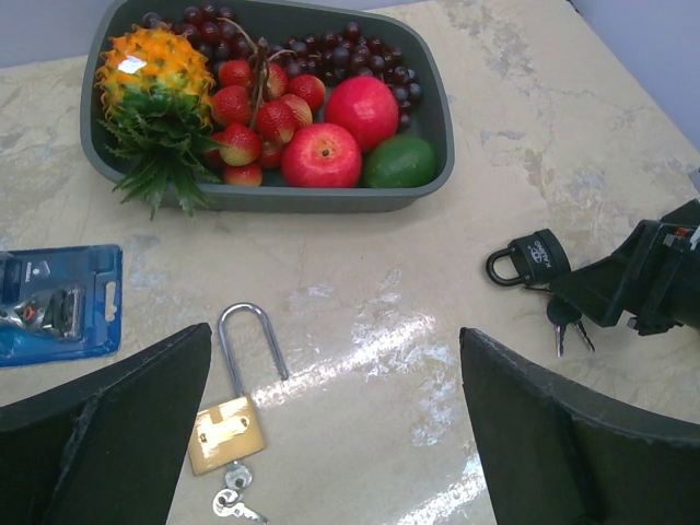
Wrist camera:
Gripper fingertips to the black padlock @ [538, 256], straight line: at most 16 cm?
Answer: no
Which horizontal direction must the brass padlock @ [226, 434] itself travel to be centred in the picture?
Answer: right
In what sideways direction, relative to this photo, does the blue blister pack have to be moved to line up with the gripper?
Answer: right
